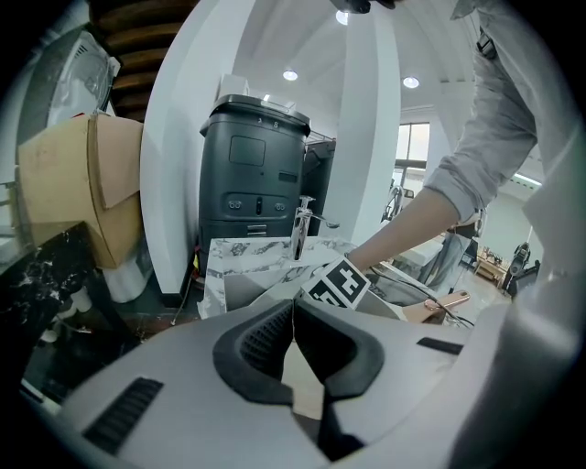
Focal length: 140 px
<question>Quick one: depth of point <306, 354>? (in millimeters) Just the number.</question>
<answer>86</answer>
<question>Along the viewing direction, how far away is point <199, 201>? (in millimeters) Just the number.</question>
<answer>629</answer>
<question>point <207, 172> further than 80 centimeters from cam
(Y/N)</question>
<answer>N</answer>
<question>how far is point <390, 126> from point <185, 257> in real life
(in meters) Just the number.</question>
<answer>1.348</answer>
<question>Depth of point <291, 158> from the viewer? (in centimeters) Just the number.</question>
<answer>69.5</answer>
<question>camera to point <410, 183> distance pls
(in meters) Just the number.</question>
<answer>4.150</answer>
